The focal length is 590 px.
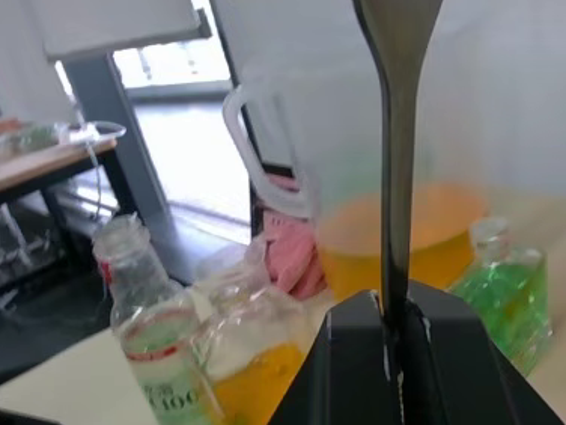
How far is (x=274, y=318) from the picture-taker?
0.413 m

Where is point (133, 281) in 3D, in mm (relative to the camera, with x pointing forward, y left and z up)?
(432, 107, -50)

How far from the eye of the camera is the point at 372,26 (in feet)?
0.271

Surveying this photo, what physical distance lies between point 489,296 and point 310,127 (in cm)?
20.9

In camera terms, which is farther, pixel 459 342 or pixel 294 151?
pixel 294 151

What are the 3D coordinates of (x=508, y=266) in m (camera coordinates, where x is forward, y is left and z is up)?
(0.440, -0.173, -0.041)

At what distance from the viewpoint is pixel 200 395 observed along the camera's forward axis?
16.64 inches

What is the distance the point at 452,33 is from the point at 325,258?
0.232m

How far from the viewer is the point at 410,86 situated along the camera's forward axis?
0.274ft

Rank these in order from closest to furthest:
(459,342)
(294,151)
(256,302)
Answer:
1. (459,342)
2. (256,302)
3. (294,151)

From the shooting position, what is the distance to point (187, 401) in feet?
1.489

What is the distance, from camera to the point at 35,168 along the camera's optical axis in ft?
5.839

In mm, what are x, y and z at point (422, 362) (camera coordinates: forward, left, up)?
(68, -17, -18)

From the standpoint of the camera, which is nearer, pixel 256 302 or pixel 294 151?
pixel 256 302

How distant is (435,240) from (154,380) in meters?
0.258

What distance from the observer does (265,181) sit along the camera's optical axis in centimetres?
54.5

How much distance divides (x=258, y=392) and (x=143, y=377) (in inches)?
4.02

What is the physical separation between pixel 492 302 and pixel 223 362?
20.0cm

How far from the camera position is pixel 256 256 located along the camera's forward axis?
64.3 centimetres

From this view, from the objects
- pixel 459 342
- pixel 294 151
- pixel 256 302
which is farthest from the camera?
pixel 294 151

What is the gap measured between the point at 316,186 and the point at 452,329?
1.535 ft

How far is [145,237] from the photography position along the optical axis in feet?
1.442
